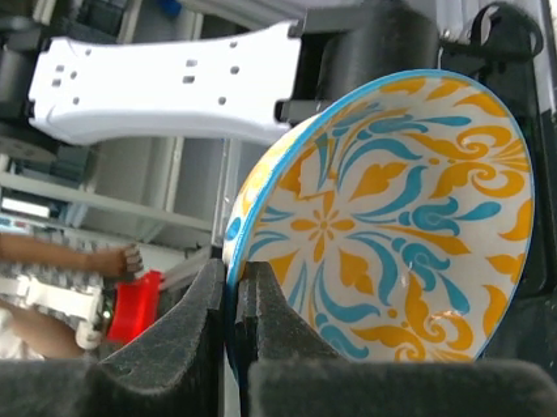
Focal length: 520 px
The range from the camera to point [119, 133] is 34.3 centimetres.
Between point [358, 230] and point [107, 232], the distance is 212.8 centimetres.
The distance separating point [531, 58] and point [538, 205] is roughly 9.6 centimetres.
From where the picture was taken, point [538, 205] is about 30.1 centimetres away.
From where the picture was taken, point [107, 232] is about 216.7 centimetres away.
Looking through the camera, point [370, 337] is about 18.1 centimetres away.
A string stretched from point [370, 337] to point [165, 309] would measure 79.9 centimetres.
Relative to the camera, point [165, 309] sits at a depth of 93.1 centimetres.
